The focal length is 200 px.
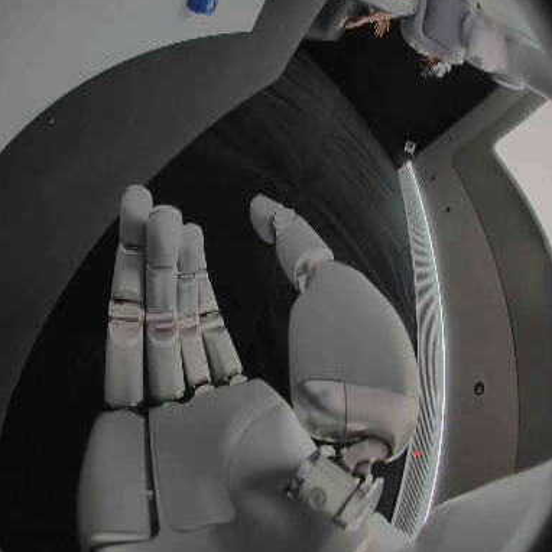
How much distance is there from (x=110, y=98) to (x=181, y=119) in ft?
0.524

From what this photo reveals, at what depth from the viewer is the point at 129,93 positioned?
4.40 inches

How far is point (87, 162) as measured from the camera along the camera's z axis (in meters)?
0.111

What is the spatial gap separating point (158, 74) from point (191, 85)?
0.083 m

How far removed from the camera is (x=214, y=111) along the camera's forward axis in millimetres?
336

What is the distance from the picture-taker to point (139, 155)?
0.193 m

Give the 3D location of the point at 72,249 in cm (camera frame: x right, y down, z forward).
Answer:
(-23.9, -2.4, 14.9)

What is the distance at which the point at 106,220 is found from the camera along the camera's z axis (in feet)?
0.652

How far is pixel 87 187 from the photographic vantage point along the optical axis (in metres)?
0.128

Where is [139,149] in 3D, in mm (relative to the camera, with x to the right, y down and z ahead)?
(-168, -129, 185)

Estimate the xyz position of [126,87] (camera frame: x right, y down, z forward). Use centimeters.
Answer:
(-12.4, -13.3, 10.4)

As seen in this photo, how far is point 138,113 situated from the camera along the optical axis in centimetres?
14.1

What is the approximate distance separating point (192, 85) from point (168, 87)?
0.057 metres

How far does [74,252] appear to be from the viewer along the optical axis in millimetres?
155

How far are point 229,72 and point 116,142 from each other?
23.8 cm

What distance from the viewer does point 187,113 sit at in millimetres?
241

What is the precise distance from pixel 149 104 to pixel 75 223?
13.4cm
